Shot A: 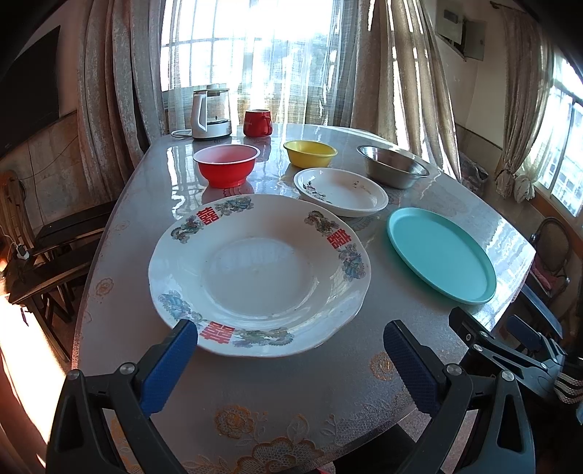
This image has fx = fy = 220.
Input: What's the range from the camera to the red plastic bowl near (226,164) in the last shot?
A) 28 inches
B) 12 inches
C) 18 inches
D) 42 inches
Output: B) 12 inches
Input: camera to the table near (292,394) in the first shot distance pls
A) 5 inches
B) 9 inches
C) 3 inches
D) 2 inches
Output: A) 5 inches
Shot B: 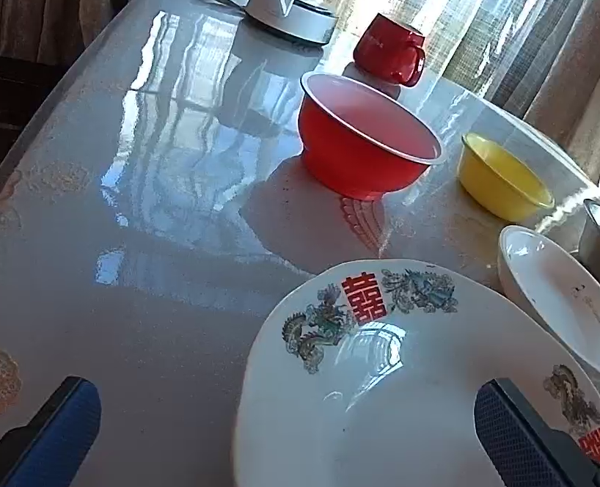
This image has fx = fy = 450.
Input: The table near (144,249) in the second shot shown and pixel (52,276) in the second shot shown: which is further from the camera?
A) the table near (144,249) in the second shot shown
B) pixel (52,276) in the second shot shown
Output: A) the table near (144,249) in the second shot shown
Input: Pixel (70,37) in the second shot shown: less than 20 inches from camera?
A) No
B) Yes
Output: A) No
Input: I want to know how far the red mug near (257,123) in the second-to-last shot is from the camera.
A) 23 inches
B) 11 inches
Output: A) 23 inches
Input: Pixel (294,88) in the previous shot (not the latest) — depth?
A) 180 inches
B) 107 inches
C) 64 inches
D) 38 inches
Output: D) 38 inches
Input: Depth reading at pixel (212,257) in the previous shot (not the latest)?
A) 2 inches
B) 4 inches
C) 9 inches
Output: C) 9 inches
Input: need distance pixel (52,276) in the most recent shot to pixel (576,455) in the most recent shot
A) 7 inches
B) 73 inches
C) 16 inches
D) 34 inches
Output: A) 7 inches
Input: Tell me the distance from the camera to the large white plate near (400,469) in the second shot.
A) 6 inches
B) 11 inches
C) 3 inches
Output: A) 6 inches
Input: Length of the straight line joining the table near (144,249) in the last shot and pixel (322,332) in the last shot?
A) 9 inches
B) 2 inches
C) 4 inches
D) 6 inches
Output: C) 4 inches
